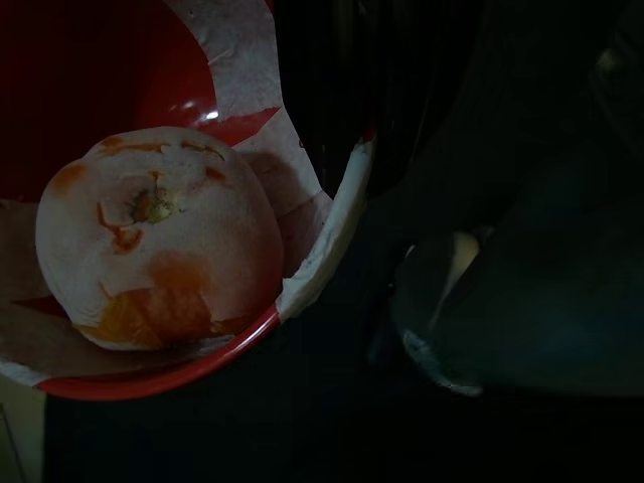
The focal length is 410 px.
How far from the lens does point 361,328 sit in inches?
24.23

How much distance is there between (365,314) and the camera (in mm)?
618
